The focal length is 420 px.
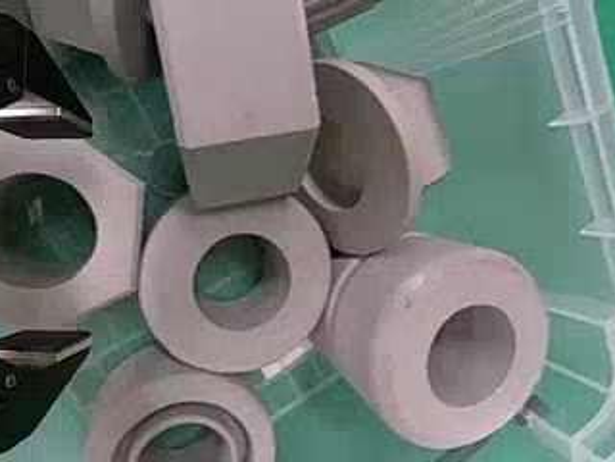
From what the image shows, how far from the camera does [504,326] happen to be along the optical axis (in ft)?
0.673

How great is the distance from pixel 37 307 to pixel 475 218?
21.7 cm

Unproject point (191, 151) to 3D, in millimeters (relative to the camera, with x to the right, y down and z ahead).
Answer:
(-40, -28, 141)

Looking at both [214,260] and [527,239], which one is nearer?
[527,239]

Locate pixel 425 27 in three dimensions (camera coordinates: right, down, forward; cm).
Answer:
(5.3, -9.2, 19.4)

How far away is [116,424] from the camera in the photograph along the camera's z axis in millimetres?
190

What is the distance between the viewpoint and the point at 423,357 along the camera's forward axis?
0.606 ft

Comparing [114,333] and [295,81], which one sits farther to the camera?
[114,333]

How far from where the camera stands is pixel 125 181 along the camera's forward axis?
17.7 centimetres

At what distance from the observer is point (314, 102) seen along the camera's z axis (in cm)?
14.6

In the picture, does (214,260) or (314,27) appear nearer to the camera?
(314,27)

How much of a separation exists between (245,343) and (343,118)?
11.9cm

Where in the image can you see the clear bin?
(600, 164)

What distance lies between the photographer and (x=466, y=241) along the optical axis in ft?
0.794

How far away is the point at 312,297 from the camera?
0.217 metres

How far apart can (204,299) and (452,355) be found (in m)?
0.144

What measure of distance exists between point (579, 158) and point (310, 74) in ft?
0.352

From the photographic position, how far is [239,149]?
147 mm
